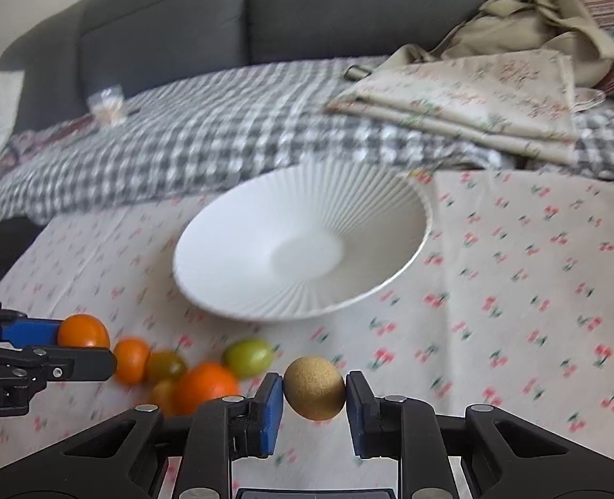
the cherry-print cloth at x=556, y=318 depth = 23.8 cm
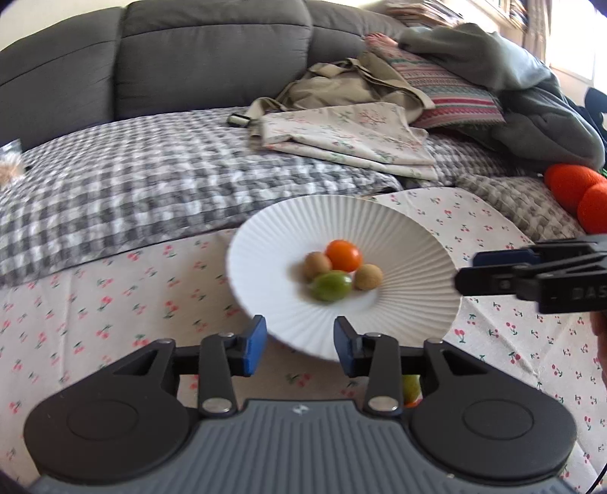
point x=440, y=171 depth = 46.6 cm
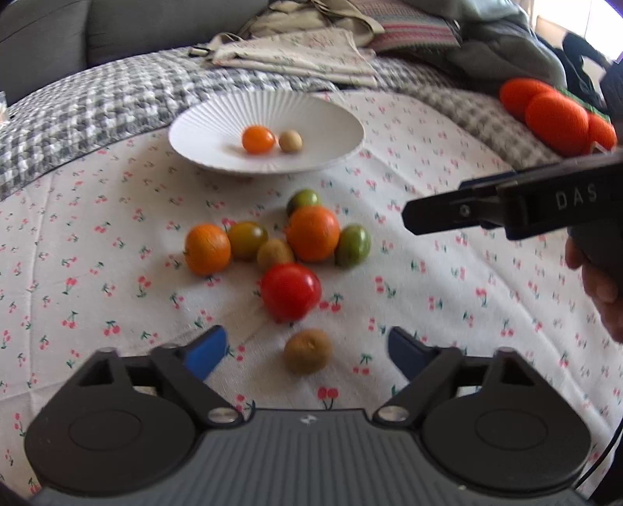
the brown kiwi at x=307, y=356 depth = 15.5 cm
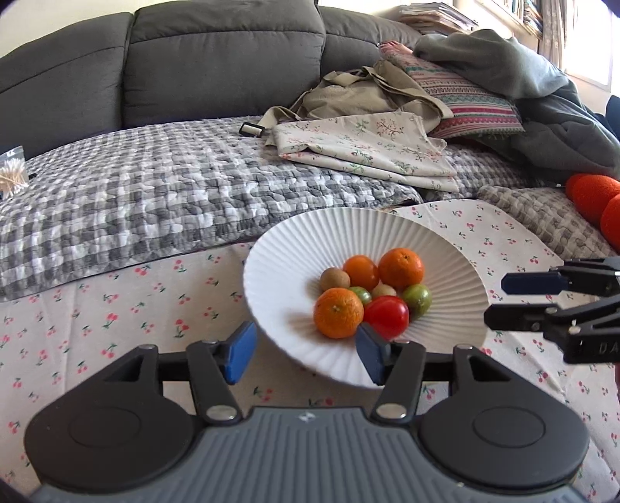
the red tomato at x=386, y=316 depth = 20.4 cm
